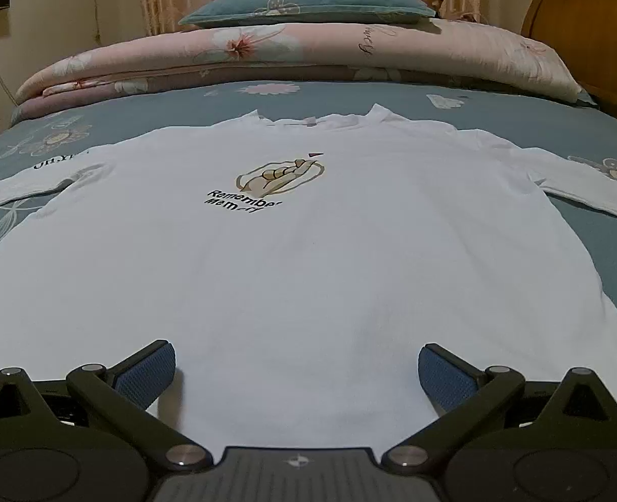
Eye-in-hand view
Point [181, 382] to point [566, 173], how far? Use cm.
Around 39.8 cm.
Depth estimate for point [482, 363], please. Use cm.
Around 14.5 cm.
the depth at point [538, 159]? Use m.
Around 0.362 m.
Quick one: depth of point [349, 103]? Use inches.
Around 24.6 in.
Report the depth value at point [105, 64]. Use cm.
Around 98.3 cm.
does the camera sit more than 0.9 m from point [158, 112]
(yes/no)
No.
